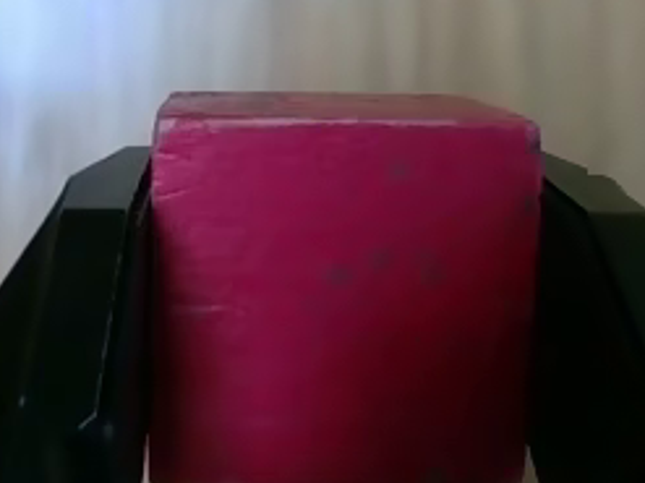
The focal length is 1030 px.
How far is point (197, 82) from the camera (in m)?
0.177
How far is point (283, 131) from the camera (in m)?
0.108
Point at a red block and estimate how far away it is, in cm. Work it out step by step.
Location: (343, 236)
Endpoints: (156, 292), (530, 295)
Size in the image = √((530 − 156)² + (295 − 292)²) = 374 px
Real size ≈ 4.0 cm
Distance from the camera = focal length × real size / size in the image = 1030 × 4.0 / 374 = 11.0 cm
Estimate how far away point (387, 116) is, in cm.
11.1
